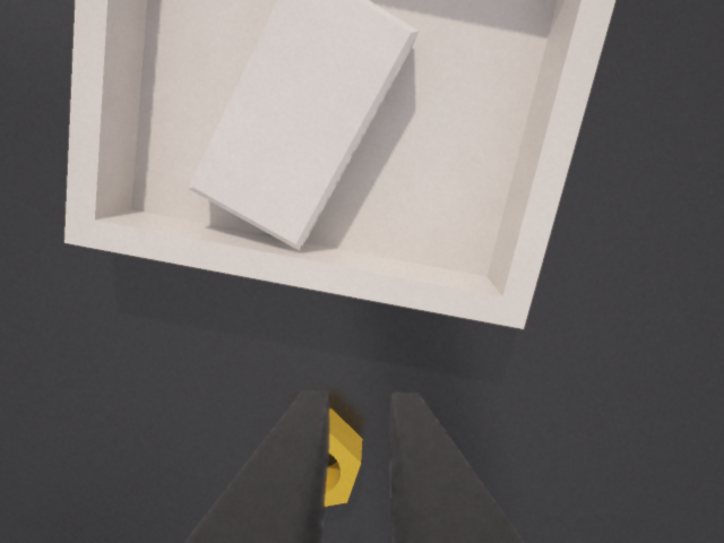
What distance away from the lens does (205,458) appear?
17.7cm

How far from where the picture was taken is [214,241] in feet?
0.45

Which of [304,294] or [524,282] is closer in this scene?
[524,282]

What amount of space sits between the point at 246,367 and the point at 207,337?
0.61 inches

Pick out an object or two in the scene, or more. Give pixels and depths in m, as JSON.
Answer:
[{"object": "block", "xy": [301, 112], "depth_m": 0.129}, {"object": "tray", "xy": [410, 182], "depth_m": 0.149}]

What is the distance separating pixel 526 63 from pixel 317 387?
0.374ft

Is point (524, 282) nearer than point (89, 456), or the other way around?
point (524, 282)

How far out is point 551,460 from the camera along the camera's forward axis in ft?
0.57

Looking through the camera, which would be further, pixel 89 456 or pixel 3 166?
pixel 89 456

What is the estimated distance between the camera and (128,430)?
17.6 centimetres

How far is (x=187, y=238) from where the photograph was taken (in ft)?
0.44

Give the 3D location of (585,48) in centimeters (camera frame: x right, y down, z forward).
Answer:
(5.1, -5.1, 12.0)

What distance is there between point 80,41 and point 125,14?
1.4 cm

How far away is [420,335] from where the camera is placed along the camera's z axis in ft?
0.54

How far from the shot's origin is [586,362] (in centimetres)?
16.4

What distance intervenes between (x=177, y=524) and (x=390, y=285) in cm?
12.2

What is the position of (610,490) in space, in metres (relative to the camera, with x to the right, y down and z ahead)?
(0.083, 0.073, 0.175)

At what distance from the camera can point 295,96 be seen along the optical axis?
128mm
